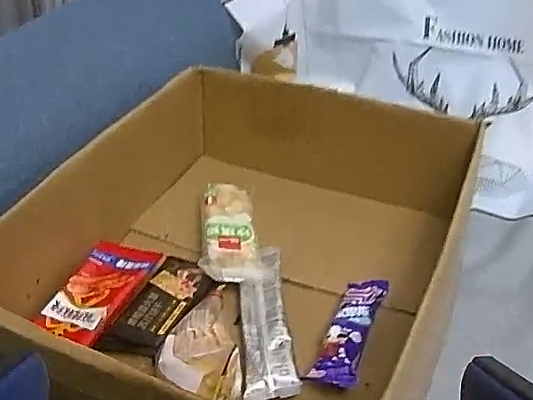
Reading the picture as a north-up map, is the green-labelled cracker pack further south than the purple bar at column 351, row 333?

No

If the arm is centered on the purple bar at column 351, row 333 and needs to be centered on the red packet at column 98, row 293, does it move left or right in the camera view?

Left

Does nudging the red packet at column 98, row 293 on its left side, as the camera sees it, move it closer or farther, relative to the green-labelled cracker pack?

Closer

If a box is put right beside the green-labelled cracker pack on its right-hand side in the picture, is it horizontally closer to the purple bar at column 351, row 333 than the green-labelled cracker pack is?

Yes

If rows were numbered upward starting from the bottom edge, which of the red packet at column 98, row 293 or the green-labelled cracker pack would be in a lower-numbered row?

The red packet

